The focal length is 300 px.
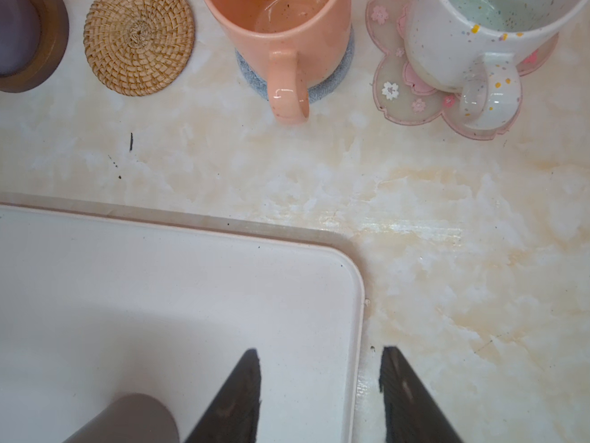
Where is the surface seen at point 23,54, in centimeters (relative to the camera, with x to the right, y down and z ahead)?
(-24.6, -14.4, 28.6)

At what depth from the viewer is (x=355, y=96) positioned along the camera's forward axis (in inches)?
9.82

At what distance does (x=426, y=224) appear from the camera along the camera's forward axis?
242 millimetres

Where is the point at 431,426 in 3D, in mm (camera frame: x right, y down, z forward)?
(29, 40, 65)

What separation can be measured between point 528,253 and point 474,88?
14.0 cm

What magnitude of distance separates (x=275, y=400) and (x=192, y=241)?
0.14m

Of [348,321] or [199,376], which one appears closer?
[348,321]

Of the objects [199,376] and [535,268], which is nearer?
[535,268]

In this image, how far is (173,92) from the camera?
10.99 inches

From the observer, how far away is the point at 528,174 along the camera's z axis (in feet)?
0.74

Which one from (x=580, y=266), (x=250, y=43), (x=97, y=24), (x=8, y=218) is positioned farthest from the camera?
(x=8, y=218)

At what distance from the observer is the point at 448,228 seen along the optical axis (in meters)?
0.24

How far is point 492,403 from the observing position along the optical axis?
0.24 m

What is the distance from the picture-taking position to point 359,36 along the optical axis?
0.25 metres

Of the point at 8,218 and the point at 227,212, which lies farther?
the point at 8,218

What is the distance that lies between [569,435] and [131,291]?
372 millimetres

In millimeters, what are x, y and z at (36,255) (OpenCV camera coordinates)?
(-237, 27, 305)

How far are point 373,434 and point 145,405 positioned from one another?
0.19m

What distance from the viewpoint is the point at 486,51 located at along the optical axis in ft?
0.50

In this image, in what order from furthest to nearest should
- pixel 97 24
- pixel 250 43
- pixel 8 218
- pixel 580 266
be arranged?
1. pixel 8 218
2. pixel 97 24
3. pixel 580 266
4. pixel 250 43

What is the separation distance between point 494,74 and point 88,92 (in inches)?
13.33

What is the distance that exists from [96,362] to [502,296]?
35.3cm

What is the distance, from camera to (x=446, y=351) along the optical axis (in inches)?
9.55
